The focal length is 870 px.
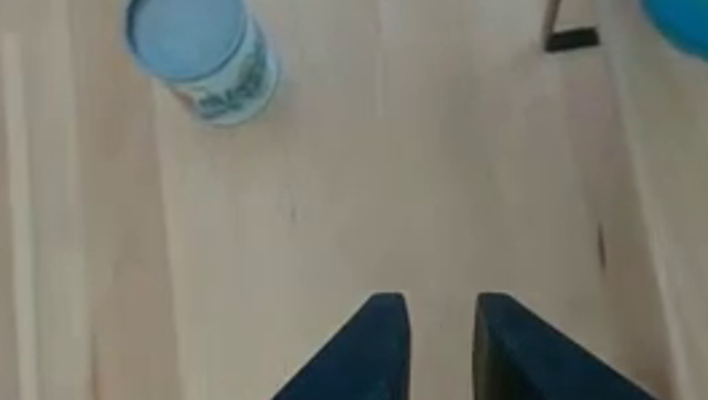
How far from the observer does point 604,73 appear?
1.606 feet

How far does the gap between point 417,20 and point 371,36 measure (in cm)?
2.8

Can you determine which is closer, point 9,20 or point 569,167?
point 569,167

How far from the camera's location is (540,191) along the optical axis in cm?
48.1

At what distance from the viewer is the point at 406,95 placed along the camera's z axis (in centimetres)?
50.1

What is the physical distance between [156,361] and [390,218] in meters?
0.153

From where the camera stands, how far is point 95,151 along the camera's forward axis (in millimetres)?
518

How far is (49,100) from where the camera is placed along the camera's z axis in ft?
1.734

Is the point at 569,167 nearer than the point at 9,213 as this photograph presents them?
Yes

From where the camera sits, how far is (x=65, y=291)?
50.5cm

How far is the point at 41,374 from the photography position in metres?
0.497

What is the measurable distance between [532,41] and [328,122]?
0.126 meters

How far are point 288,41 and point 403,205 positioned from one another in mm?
121

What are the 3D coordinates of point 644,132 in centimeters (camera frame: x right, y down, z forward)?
(11.2, -2.6, 33.2)

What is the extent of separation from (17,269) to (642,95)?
14.36 inches

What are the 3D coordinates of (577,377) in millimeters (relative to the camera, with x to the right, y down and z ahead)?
(21, 16, 81)

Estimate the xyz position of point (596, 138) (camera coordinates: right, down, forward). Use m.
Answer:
(0.135, -0.035, 0.483)

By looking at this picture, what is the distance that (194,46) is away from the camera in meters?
0.438

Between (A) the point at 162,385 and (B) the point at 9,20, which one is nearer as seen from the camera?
(A) the point at 162,385

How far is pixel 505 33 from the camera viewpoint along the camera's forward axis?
50.1 cm

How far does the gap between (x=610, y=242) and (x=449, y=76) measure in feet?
0.426
